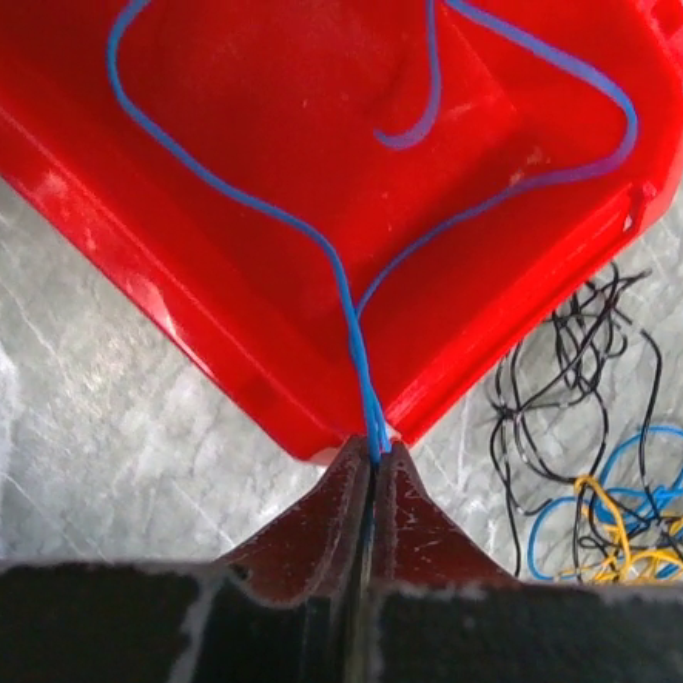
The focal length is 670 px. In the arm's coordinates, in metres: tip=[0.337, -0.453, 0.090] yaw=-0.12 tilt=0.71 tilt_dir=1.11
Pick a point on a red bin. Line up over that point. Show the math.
Red bin: pixel (65, 185)
Going straight down, the gripper lands at: (329, 380)
Offset right in the image ≈ -0.057 m
Offset up in the image ≈ 0.056 m
Image right, in the arm's axes = (cos(yaw), sin(yaw)) = (cos(-0.12), sin(-0.12)) = (0.993, -0.120)
Image up, in the arm's axes = (-sin(yaw), cos(yaw)) = (0.120, 0.993)
Move = offset right * image right + offset up * image up = -0.057 * (0.993, -0.120) + 0.056 * (0.120, 0.993) = (-0.050, 0.062) m
Target = tip + move = (0.337, -0.453) + (-0.050, 0.062) = (0.287, -0.391) m
Length of the move = sqrt((-0.050)^2 + 0.062^2) = 0.080 m
Lined up to begin with (within 0.02 m)? 0.080 >= 0.02, so no
